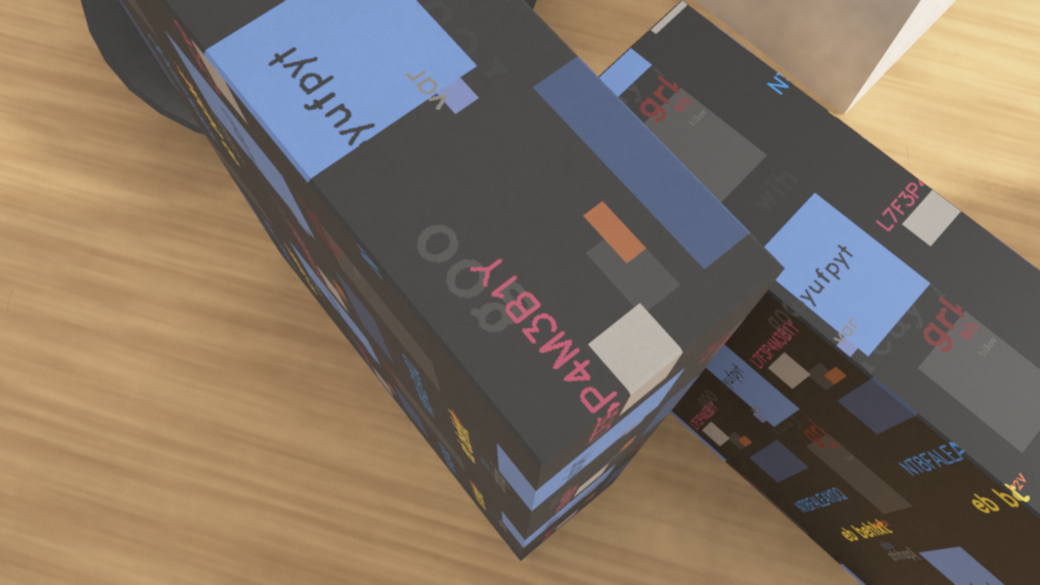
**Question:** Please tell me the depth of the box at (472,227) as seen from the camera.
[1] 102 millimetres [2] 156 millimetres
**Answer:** 2

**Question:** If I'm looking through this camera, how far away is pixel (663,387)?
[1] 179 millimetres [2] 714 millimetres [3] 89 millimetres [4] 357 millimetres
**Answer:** 1

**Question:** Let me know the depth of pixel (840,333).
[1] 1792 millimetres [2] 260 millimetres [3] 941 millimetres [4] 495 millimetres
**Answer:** 2

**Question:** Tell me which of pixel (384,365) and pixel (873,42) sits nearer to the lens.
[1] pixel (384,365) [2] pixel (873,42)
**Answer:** 1

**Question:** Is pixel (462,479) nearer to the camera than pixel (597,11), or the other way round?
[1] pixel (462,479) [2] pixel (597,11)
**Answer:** 1

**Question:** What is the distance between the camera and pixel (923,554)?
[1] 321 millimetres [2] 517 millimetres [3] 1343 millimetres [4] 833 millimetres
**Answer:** 1

